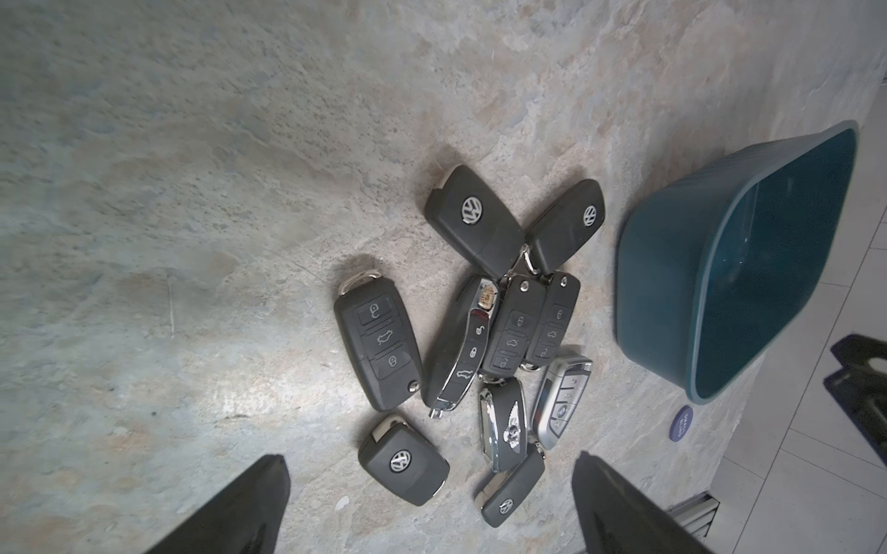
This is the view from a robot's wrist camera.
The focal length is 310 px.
Operator: Current distance from fingertips to the dark teal storage box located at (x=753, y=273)?
Robot: 439 mm
Operator: Shift needed to aim at the black car key located at (x=371, y=312), excluding any forward motion?
Robot: 28 mm to the left, 13 mm up
Operator: Along the approach axis only, how far from the fingertips to the black car key located at (x=371, y=312)?
Robot: 63 mm
